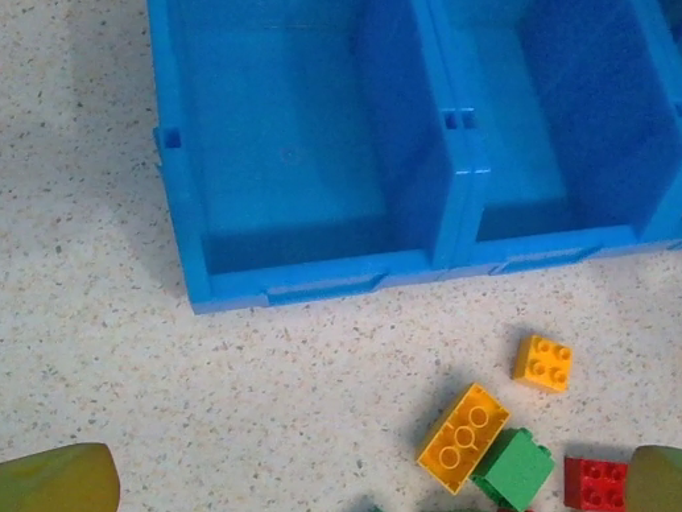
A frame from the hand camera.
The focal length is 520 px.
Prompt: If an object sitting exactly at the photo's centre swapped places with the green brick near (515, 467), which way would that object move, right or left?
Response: right

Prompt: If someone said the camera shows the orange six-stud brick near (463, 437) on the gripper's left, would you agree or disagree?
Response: disagree

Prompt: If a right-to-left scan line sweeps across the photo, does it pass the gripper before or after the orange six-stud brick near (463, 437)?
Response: after

